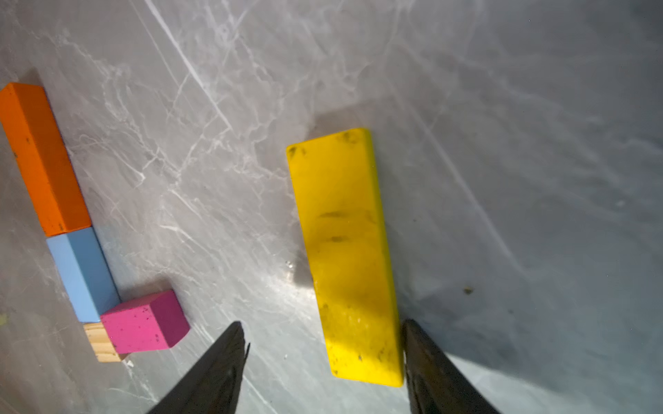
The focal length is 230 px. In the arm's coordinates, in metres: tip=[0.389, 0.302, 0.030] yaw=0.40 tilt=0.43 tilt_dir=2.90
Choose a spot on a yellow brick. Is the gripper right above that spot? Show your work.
Yellow brick: at (345, 251)
Spot straight below the gripper: (326, 334)
Gap right in the picture ≈ 0.008 m
Gap up in the picture ≈ 0.036 m
Picture right, in the arm's axes = (cos(yaw), sin(yaw)) = (cos(0.40), sin(0.40)) = (0.921, 0.389)
Picture up, in the arm's axes = (-sin(yaw), cos(yaw)) = (-0.389, 0.921)
Move = gap right × picture right + gap up × picture up = 0.008 × (0.921, 0.389) + 0.036 × (-0.389, 0.921) = (-0.007, 0.036) m
New position = tip + move = (0.389, 0.302) + (-0.007, 0.036) = (0.382, 0.338) m
Distance to move = √((-0.007)² + 0.036²) = 0.037 m
Lined up (within 0.02 m)? 0.037 ≥ 0.02, so no
